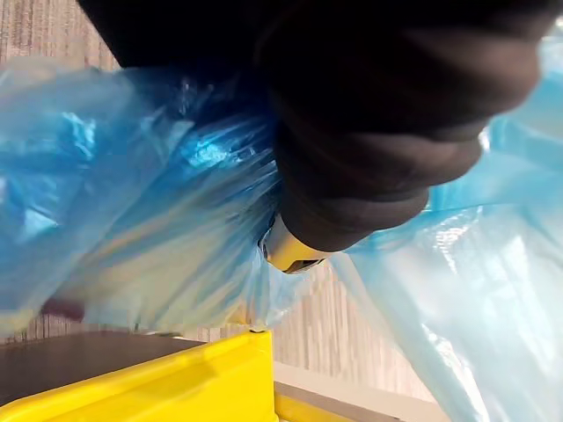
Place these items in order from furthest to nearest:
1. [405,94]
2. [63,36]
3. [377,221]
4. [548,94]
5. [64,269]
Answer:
[63,36] → [548,94] → [64,269] → [377,221] → [405,94]

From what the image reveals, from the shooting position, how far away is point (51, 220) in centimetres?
11.4

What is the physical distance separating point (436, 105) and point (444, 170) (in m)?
0.02

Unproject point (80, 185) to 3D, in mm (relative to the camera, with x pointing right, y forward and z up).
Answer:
(-87, 112, 14)

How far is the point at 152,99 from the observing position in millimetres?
91

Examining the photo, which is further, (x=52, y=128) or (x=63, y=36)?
(x=63, y=36)

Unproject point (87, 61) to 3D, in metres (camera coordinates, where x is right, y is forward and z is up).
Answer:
(-0.444, 0.586, 0.351)

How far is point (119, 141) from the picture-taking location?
0.10 meters

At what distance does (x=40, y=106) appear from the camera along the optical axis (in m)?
0.11

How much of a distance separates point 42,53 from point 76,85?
0.65 metres

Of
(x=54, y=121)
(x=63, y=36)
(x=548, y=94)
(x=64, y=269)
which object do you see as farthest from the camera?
(x=63, y=36)

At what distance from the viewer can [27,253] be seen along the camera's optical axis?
0.380 ft

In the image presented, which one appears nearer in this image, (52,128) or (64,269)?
(52,128)

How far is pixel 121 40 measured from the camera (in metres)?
0.08

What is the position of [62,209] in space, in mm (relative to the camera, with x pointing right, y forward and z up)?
(-97, 114, 4)

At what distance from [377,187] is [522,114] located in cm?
15.4

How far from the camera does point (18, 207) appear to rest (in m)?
0.11

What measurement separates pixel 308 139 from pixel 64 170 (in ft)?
0.35

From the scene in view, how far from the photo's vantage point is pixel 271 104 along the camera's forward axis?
0.07 meters

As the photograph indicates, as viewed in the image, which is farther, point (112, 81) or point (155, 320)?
point (155, 320)

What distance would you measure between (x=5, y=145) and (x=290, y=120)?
117 mm

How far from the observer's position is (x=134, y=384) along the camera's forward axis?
220 millimetres

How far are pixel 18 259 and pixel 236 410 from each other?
27.2 cm
